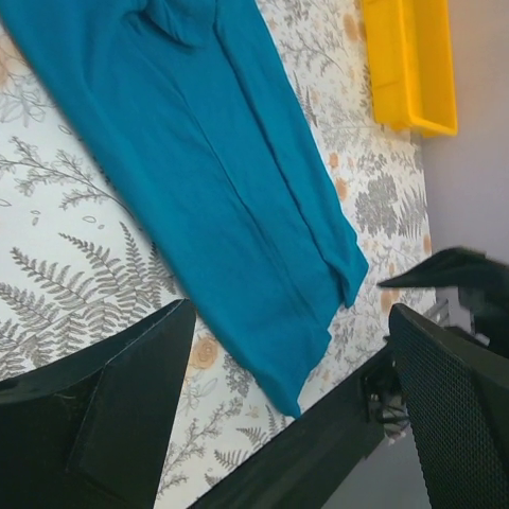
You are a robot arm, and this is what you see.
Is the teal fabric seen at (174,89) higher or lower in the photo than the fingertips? In the photo, the teal fabric seen at (174,89) appears higher than the fingertips.
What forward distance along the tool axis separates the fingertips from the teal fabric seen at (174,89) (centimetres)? 22.7 cm ahead.
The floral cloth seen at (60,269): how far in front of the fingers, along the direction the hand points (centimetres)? The floral cloth seen at (60,269) is 8.0 cm ahead.
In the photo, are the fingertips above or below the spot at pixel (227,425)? The fingertips appear above the spot at pixel (227,425) in the photo.
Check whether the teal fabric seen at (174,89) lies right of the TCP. No
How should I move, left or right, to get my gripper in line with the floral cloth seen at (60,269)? Left, judging by the image.
